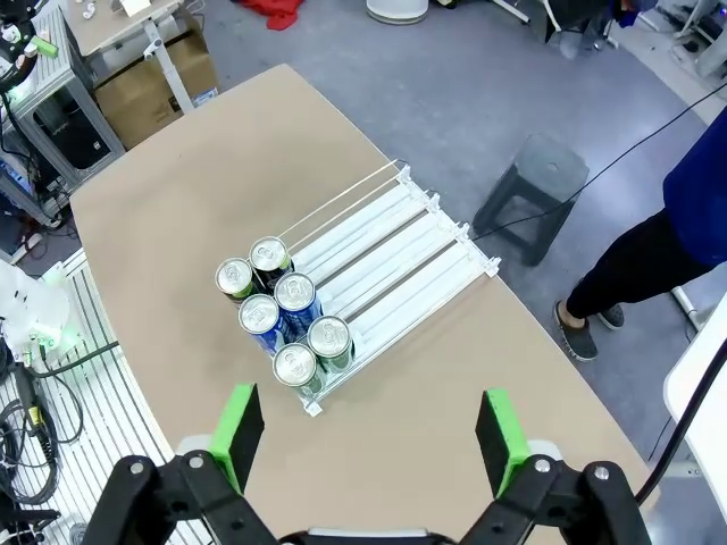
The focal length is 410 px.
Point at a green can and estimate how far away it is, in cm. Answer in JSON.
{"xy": [329, 334], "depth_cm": 48.3}
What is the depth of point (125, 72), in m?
1.600
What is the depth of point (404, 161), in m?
1.828
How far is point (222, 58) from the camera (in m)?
2.115
